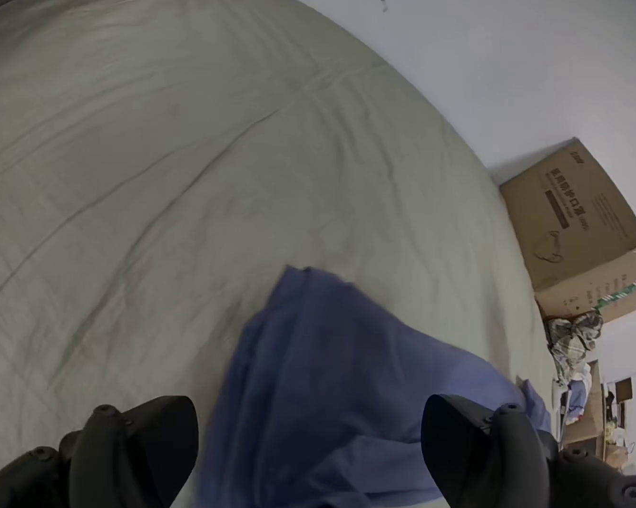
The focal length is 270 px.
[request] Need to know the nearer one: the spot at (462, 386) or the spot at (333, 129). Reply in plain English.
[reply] The spot at (462, 386), I think.
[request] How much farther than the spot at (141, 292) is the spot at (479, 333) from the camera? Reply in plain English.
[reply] About 8.7 inches further away.
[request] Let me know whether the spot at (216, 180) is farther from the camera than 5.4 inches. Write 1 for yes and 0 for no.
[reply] 1
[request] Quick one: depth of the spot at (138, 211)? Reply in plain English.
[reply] Approximately 6.0 inches.
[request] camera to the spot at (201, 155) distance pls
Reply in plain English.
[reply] It's roughly 7.8 inches from the lens.
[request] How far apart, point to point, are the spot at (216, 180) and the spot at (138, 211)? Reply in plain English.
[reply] Roughly 2.6 inches.
